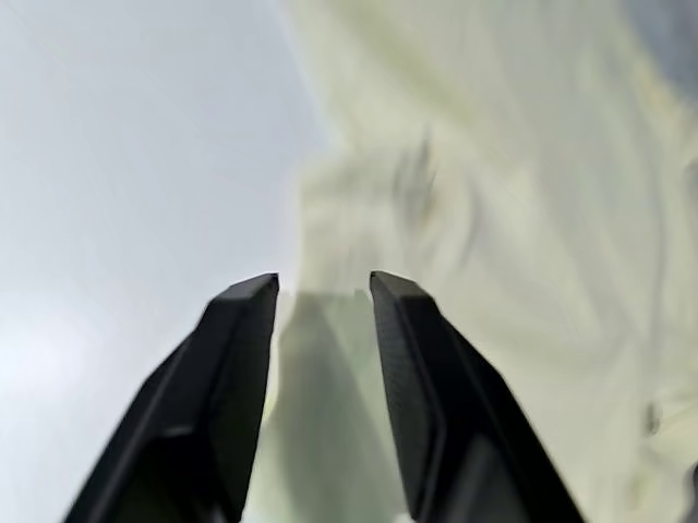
> What is the distance between the camera and the spot at (338, 311)? (in m) Roughly is fine.
approx. 0.13 metres
> From this vantage point, how far off is the spot at (361, 243)? (in m) Roughly is fine.
approx. 0.14 metres
> Which is nearer in depth, the spot at (338, 284) or the spot at (462, 351)?
the spot at (462, 351)
> the spot at (213, 246) or the spot at (205, 336) nearer to camera
the spot at (205, 336)
> Tell me how far it is between the spot at (205, 336) and the spot at (361, 243). (in m) Roughly is fine.
approx. 0.09 metres
> I'd like the distance from the camera to the spot at (257, 404). (in m) Roughly is fine.
approx. 0.08 metres
